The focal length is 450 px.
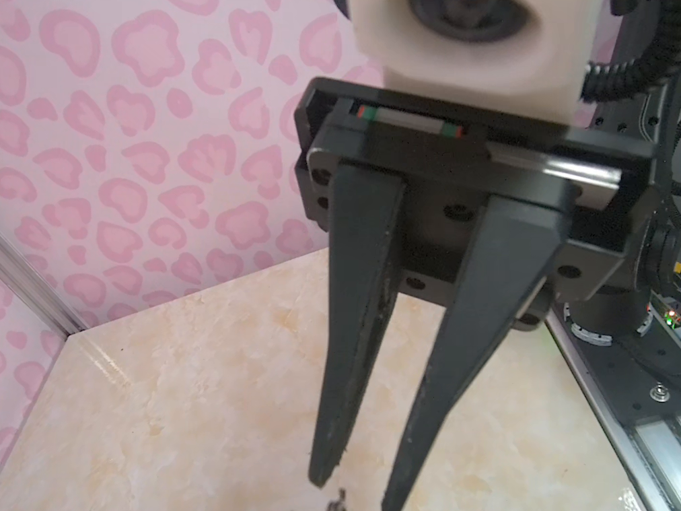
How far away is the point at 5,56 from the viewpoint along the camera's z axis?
57.7 centimetres

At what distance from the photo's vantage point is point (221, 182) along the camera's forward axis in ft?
2.28

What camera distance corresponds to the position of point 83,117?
2.048ft

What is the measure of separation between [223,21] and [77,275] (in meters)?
0.46

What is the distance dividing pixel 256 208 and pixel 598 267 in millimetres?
628

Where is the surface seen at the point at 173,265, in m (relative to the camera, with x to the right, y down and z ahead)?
(-0.289, 0.019, 0.765)

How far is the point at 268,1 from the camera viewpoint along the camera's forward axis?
57.9cm

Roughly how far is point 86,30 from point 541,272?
64.4 centimetres

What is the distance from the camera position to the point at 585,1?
7.3cm

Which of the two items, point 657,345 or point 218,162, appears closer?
point 657,345

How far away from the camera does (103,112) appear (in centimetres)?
62.5

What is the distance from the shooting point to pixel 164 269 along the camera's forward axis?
2.518ft

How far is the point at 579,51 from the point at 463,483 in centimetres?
36.3

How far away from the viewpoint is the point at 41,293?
2.445ft

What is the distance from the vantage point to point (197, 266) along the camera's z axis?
772 mm

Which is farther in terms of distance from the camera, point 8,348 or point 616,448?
point 8,348

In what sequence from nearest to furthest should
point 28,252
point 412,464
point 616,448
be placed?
point 412,464
point 616,448
point 28,252

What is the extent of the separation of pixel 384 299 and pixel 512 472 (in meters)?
0.31

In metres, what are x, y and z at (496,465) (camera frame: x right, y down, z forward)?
(0.132, 0.168, 0.377)

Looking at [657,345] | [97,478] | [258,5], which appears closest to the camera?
[657,345]

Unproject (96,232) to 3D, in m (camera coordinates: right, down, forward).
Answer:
(-0.395, -0.032, 0.718)

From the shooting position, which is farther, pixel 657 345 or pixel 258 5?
pixel 258 5

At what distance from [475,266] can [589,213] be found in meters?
0.04
